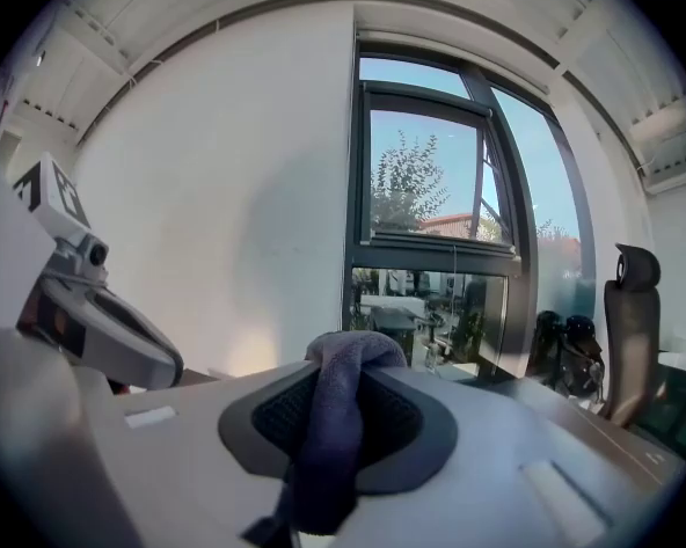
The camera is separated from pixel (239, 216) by 33.5 cm.
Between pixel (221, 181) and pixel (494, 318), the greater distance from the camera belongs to pixel (494, 318).
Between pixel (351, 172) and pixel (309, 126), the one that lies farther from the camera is pixel (351, 172).
